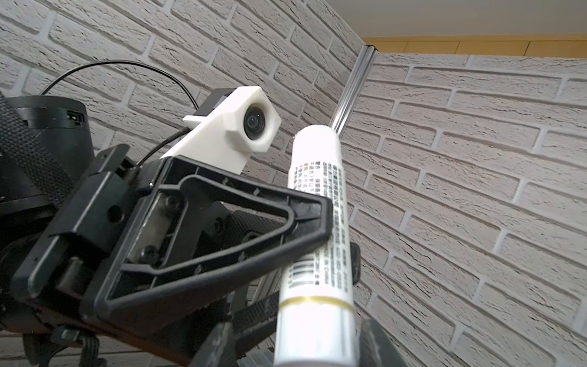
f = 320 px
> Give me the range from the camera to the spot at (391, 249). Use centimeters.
Roughly 75.3 centimeters from the viewpoint.
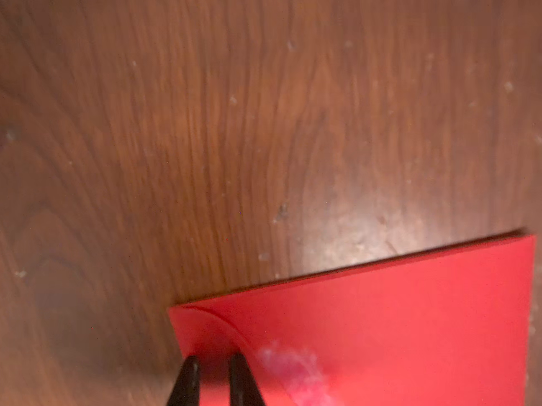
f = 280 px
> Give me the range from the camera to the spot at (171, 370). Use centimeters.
Roughly 9.7 centimeters from the viewpoint.
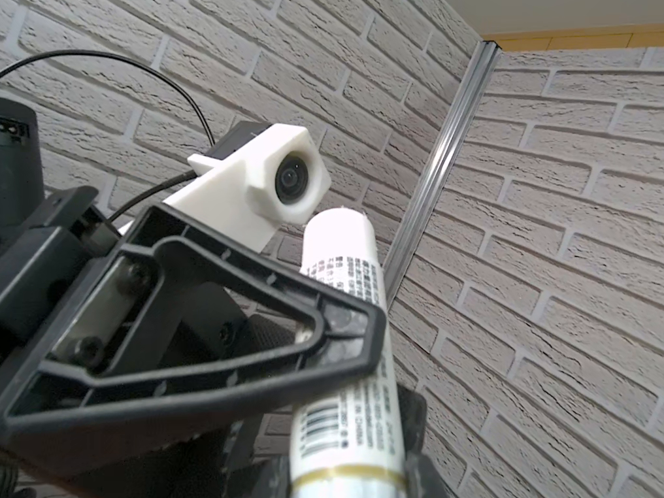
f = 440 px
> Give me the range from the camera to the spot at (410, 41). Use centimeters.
Roughly 79.0 centimeters from the viewpoint.
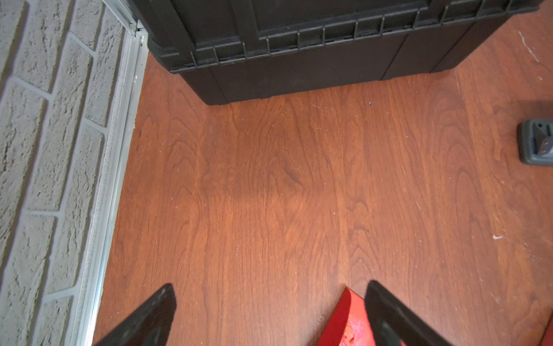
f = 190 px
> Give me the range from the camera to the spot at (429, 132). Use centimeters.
Roughly 28.1 centimeters from the viewpoint.
